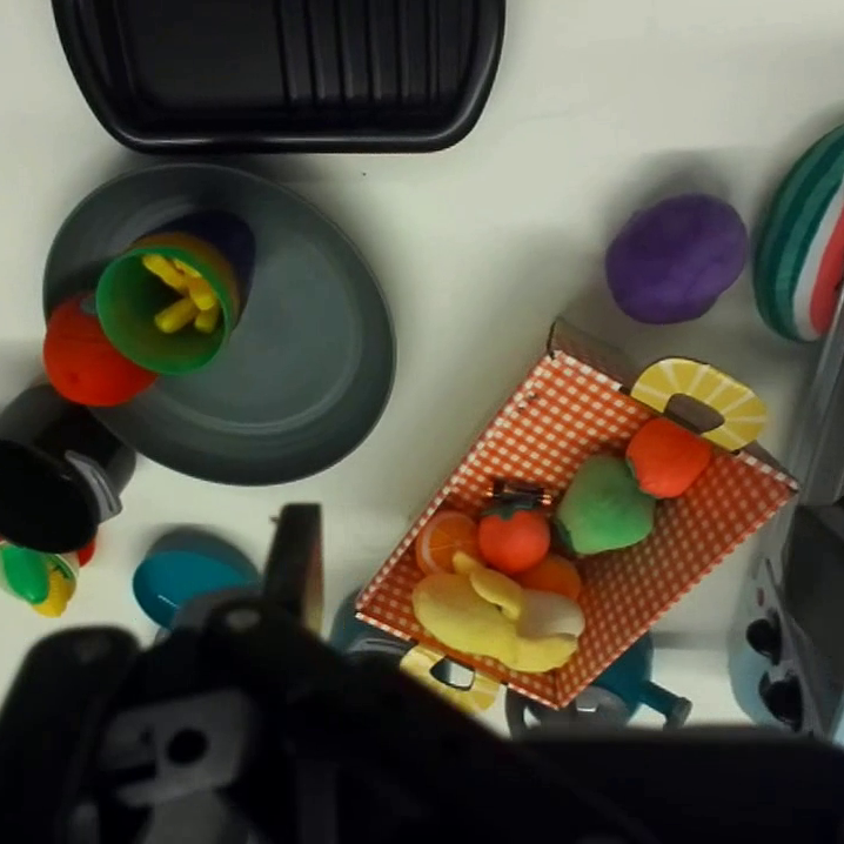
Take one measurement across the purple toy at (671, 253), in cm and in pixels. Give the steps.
Physical size ≈ 6.8 cm
Edges: (631, 217), (717, 296)
Size in pixels = √((717 − 631)² + (296 − 217)²) = 117 px
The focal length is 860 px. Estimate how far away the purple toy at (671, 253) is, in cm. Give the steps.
Distance = focal length × physical size ÷ size in pixels = 860 × 6.8 ÷ 117 = 50.0 cm
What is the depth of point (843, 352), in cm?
51.4
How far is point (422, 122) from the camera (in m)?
0.512
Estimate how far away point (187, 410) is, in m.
0.665
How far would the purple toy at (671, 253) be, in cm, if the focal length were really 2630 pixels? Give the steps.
Distance = focal length × physical size ÷ size in pixels = 2630 × 6.8 ÷ 117 = 152.9 cm
